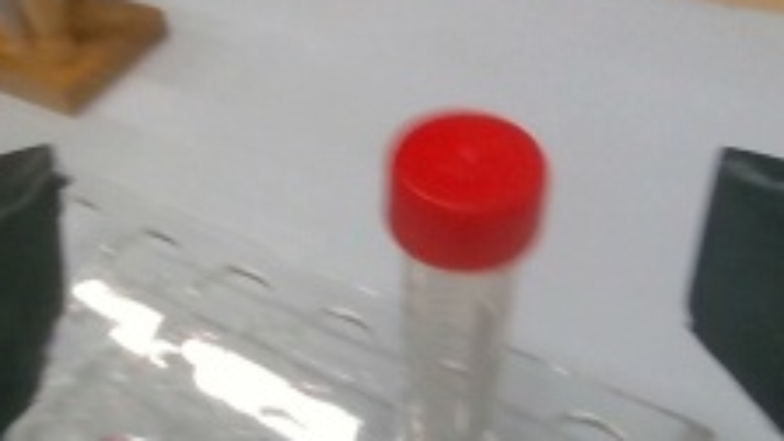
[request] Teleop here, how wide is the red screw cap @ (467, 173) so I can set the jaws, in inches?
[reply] In reality, the red screw cap @ (467, 173) is 0.7 inches wide.
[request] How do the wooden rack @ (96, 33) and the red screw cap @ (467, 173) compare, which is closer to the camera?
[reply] Of the wooden rack @ (96, 33) and the red screw cap @ (467, 173), the one in front from the camera's view is the red screw cap.
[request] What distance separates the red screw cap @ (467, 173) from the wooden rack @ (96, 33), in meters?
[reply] A straight line from the red screw cap @ (467, 173) to the wooden rack @ (96, 33) would be 0.279 meters long.
